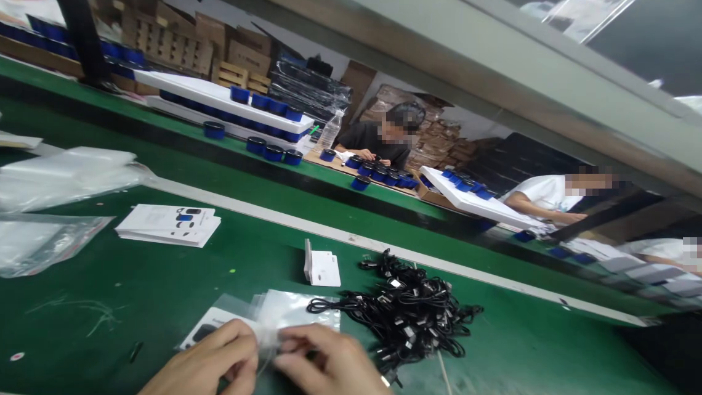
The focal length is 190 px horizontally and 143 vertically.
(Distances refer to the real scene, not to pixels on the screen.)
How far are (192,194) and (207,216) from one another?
98 mm

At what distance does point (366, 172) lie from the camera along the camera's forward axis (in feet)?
2.76

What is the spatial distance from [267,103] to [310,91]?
2039mm

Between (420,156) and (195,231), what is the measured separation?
15.022ft

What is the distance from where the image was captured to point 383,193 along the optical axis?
2.475 ft

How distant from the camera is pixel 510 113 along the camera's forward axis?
585mm

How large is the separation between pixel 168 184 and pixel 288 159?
0.39 metres

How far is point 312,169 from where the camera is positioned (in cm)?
71.3

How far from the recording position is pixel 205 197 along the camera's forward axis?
0.37 metres

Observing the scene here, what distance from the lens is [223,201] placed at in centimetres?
38.0

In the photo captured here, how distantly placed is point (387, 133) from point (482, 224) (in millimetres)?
714

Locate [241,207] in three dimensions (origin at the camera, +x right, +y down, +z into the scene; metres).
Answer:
(-0.227, 0.028, 0.381)

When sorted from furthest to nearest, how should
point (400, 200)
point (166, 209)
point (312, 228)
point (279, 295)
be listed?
point (400, 200) > point (312, 228) > point (166, 209) > point (279, 295)

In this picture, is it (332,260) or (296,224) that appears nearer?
(332,260)

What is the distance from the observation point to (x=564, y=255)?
1.03 m

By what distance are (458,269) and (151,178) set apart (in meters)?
0.72

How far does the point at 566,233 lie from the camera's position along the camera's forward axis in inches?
43.07

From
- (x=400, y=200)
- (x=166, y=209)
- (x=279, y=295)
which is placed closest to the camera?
(x=279, y=295)

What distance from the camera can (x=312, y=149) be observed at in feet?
2.96

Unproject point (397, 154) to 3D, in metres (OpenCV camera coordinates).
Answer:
(0.271, -0.337, 1.183)

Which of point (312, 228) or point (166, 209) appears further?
point (312, 228)

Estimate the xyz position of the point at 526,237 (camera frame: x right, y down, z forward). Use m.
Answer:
(0.860, 0.263, 0.997)
